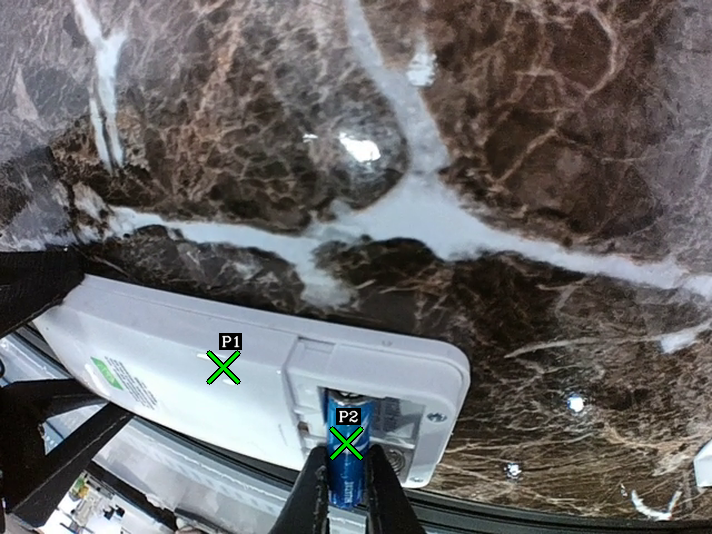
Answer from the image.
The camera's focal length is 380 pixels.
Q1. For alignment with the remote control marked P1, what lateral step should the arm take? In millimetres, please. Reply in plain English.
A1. Maybe 26 millimeters to the left.

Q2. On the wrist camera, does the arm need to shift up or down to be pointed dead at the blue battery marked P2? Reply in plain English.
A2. Up, in the image.

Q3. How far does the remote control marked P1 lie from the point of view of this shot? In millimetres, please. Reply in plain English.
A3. The depth is 76 millimeters.

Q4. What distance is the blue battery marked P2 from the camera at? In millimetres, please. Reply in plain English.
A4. I'd estimate 78 millimeters.

